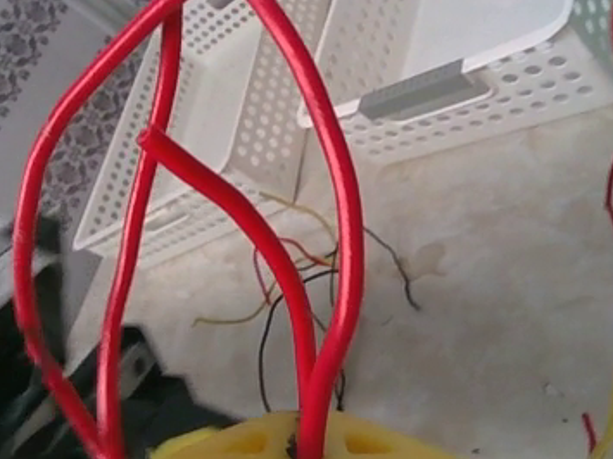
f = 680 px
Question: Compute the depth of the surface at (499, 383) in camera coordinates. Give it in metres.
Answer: 0.363 metres

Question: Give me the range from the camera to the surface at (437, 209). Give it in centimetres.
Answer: 45.8 centimetres

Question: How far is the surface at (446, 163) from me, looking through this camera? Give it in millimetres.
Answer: 471 millimetres

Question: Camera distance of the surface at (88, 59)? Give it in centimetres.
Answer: 93.5 centimetres

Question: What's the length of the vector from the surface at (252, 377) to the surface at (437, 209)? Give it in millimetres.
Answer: 188 millimetres

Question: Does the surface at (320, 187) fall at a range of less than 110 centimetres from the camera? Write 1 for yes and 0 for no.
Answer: 1

